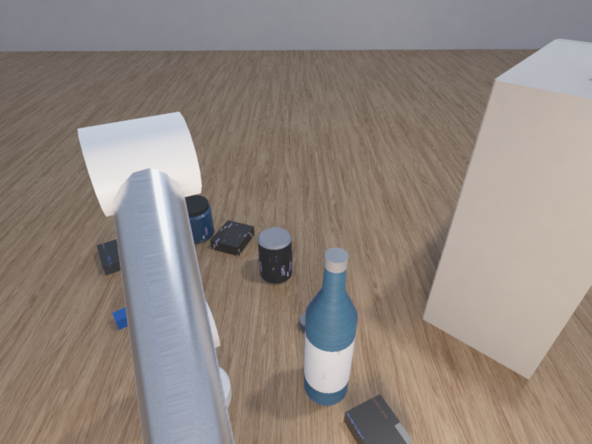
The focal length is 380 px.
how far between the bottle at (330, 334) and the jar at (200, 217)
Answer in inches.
approx 20.4 inches
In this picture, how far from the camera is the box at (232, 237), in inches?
About 37.0 inches from the camera.
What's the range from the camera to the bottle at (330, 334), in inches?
I'd say 20.5 inches.
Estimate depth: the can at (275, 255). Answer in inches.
Looks like 31.5 inches.
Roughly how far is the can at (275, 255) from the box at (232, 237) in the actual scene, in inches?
I'd say 7.2 inches.
